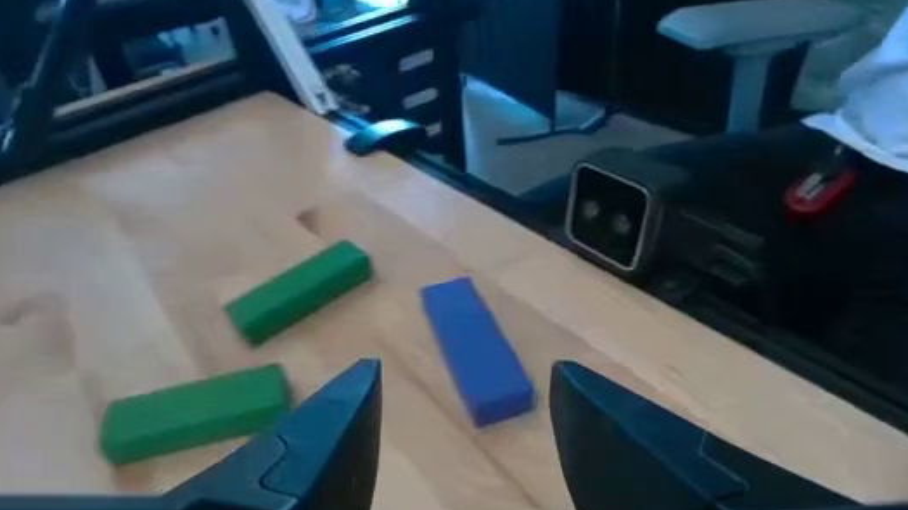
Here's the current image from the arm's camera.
Operator: Suppose the camera faces due south. Is the blue block at (483, 362) on the east or west side of the green bar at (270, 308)?
Robot: West
Operator: To make the blue block at (483, 362)'s bounding box enclose the green bar as well, do you extend it on the right or left side?
Robot: Left
